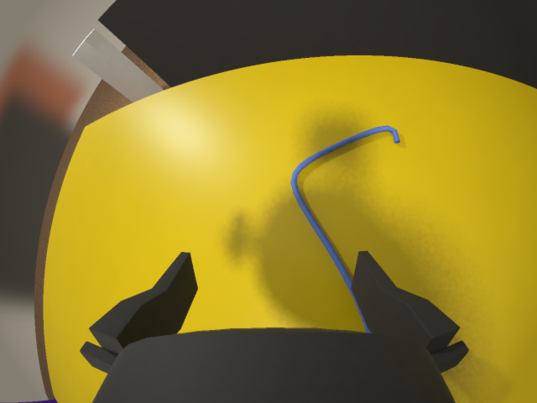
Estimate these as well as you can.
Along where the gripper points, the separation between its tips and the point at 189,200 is 9.8 cm.
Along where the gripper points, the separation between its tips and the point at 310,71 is 13.4 cm.
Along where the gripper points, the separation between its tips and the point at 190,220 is 8.5 cm.
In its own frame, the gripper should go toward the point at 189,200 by 7.9 cm left and 0.6 cm up.
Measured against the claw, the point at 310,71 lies right.
